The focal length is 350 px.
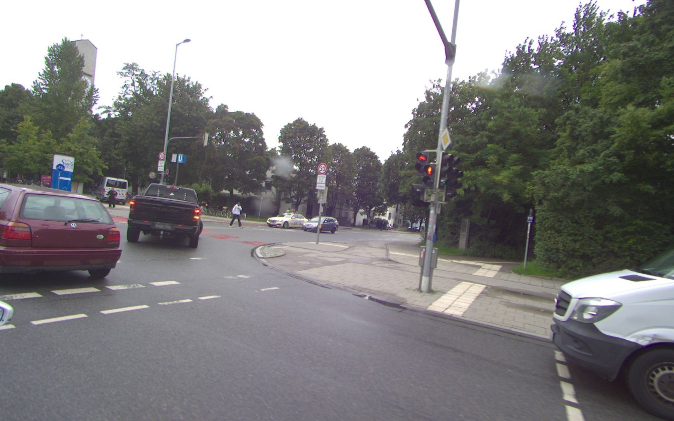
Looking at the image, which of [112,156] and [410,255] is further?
[112,156]

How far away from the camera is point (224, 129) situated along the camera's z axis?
37.6 meters

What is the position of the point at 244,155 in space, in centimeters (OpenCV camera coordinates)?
(-1081, -710, 3979)

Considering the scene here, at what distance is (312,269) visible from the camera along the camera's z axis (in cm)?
1024

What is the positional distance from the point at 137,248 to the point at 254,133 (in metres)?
32.3

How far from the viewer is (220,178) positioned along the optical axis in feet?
130

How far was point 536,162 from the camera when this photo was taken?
22.9 m

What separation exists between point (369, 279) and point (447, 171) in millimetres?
3413

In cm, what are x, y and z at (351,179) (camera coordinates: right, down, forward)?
(206, -593, 5277)

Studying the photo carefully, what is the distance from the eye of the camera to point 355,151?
2358 inches

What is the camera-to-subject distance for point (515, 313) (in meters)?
7.35

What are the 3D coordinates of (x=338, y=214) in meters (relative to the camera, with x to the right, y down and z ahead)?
(0.10, -0.95, 63.44)

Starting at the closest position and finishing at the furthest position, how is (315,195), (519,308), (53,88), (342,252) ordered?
(519,308)
(342,252)
(315,195)
(53,88)

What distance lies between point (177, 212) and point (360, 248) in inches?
403

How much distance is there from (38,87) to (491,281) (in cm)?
6505

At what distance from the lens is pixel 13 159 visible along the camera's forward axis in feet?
126

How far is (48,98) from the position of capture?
166 feet

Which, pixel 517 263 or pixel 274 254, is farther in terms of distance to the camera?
pixel 517 263

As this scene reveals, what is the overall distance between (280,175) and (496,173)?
2873 cm

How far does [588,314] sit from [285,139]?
43043 millimetres

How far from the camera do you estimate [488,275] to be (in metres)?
12.5

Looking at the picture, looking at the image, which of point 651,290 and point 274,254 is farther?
point 274,254

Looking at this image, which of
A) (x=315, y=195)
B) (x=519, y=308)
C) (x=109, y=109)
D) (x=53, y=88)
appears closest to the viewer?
(x=519, y=308)
